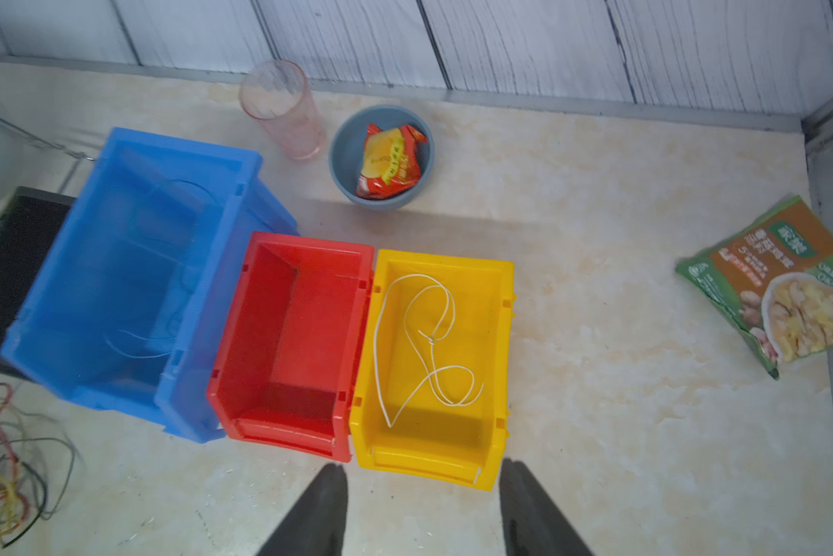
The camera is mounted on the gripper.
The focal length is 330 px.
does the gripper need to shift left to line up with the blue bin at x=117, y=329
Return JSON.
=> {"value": true}
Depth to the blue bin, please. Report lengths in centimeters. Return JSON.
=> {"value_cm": 33.0}
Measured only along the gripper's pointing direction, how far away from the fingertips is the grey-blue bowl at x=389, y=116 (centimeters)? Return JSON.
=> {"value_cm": 35.6}
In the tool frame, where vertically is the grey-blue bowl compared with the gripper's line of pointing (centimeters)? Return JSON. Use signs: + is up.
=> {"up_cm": 7.5}
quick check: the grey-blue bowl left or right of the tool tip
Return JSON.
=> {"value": "left"}
